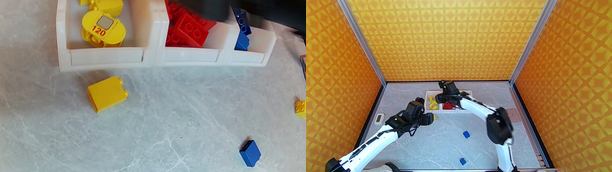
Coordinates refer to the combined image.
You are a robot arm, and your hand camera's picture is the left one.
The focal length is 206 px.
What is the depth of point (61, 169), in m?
0.239
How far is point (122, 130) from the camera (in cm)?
27.1
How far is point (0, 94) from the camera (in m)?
0.240
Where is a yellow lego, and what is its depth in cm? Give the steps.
Position in the image: (107, 94)
Endpoints: (102, 80), (112, 104)
Size in the image = √((112 - 102)² + (104 - 80)²) = 26 px
True size ≈ 3.2 cm
Depth = focal length · true size / size in the image = 206 · 3.2 / 26 = 25.4 cm
